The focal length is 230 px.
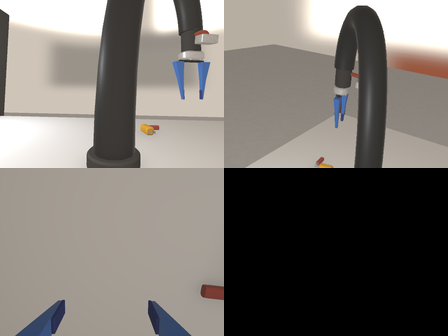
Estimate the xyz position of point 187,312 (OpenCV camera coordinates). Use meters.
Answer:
(0.092, 0.073, 0.270)

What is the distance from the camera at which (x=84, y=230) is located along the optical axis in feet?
0.841

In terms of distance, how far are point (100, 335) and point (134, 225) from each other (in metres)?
0.140

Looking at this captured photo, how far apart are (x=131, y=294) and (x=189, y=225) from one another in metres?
0.104

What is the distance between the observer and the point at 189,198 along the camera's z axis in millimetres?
250

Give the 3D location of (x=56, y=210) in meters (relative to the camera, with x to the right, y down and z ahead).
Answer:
(-0.062, -0.046, 0.253)

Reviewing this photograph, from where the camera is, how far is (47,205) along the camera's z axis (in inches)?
9.94

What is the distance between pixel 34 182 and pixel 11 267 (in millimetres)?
100

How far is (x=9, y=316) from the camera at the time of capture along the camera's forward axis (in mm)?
274

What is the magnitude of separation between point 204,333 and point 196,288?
60mm

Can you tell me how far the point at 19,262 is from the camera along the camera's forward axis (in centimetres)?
26.3

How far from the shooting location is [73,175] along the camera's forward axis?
24.7 centimetres

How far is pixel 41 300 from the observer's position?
0.270 meters

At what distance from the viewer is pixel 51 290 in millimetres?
268

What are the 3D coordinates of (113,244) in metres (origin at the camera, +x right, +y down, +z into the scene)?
(0.002, -0.009, 0.258)

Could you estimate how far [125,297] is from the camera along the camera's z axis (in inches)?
10.56
